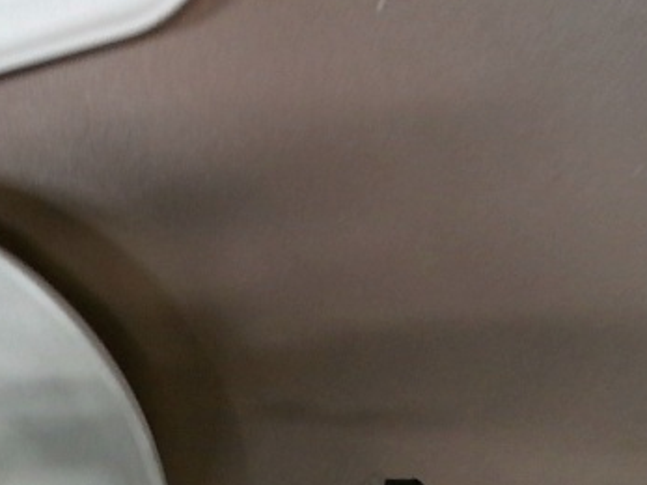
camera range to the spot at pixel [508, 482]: 0.203 metres
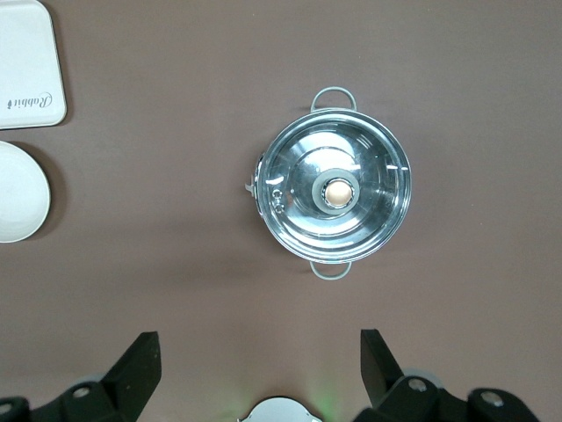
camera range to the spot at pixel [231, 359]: 0.722 metres
